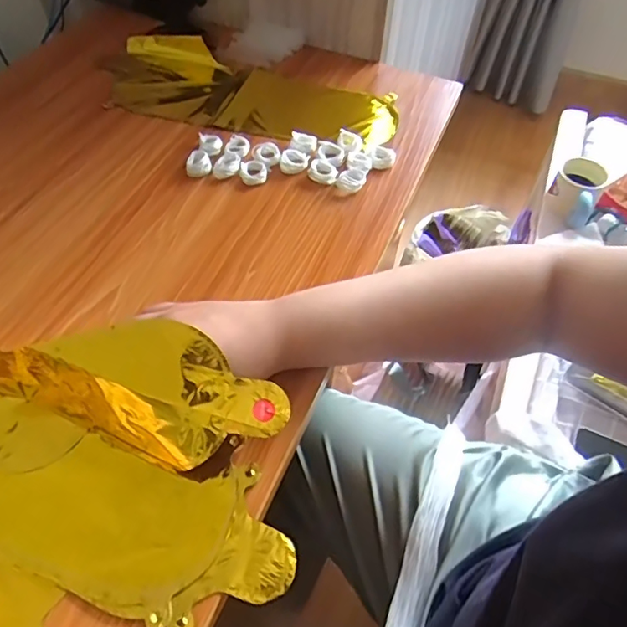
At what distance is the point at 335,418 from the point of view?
25.28 inches

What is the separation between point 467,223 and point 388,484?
89.3cm

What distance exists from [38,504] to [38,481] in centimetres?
1.5

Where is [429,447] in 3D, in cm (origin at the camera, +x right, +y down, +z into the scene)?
(12.7, 14.5, 61.6)

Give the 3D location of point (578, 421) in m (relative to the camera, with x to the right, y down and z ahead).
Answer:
(0.365, 0.146, 0.778)

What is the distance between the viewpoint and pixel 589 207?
0.955 meters

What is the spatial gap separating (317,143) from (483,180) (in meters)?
1.252

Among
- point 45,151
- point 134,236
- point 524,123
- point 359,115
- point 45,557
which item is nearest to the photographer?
point 45,557

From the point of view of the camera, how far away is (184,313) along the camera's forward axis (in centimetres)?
39.5

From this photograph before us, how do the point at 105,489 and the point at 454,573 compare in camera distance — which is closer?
the point at 105,489

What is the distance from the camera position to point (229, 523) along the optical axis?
0.363m

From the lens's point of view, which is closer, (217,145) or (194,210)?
(194,210)

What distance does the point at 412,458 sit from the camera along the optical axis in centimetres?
61.1

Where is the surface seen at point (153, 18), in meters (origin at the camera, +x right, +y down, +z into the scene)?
(-0.230, -0.423, 0.715)

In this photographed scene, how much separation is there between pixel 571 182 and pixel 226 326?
800 mm

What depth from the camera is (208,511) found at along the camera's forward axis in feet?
1.209

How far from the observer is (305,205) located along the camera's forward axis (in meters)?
0.523

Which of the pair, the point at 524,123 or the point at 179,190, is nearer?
the point at 179,190

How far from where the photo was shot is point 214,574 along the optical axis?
0.346 meters

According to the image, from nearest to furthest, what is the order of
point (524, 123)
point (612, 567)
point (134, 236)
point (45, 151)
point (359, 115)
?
point (612, 567) < point (134, 236) < point (45, 151) < point (359, 115) < point (524, 123)

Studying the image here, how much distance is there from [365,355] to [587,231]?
2.307 feet

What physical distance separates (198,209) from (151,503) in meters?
0.268

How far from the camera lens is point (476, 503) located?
1.870ft
